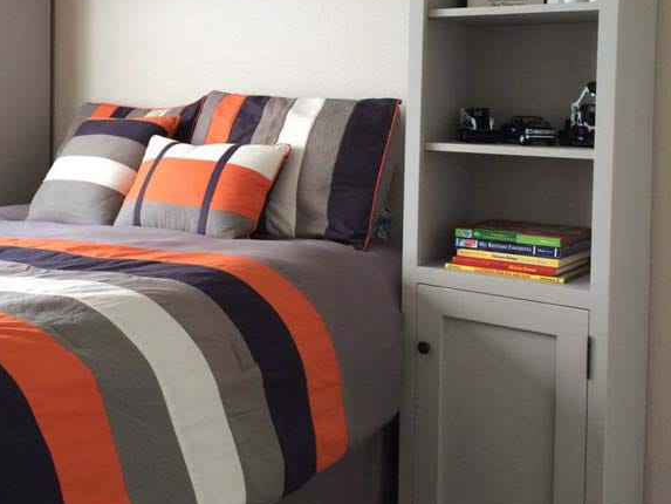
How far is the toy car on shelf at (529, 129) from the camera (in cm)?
216.2
